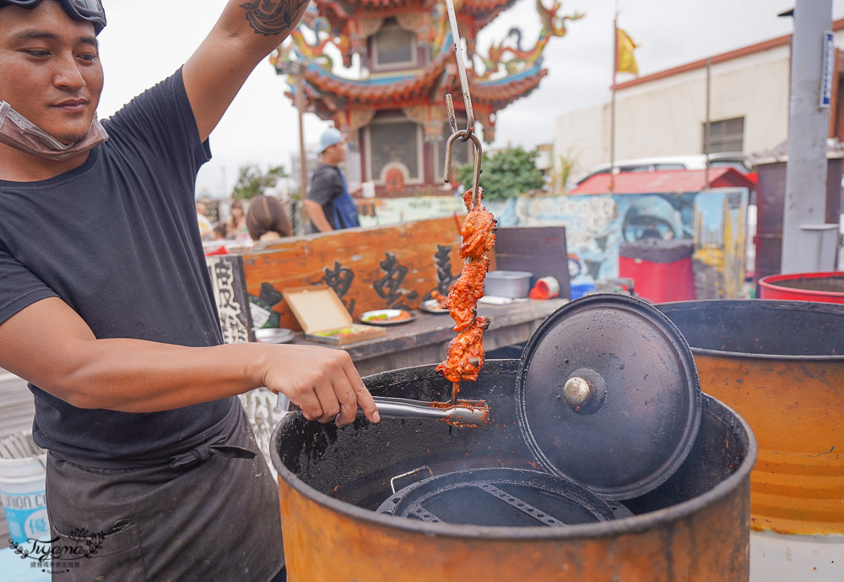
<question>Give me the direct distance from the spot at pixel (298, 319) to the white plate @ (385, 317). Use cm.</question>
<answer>~34.3 centimetres</answer>
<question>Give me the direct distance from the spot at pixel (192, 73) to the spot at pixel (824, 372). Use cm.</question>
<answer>~134.1 centimetres</answer>
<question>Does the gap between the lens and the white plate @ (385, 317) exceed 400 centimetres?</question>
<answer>No</answer>
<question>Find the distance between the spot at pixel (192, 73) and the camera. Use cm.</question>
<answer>~131.5 centimetres</answer>
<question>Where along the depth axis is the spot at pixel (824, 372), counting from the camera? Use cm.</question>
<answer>~129.5 centimetres</answer>
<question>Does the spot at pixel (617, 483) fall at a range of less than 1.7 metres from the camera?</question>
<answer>Yes</answer>
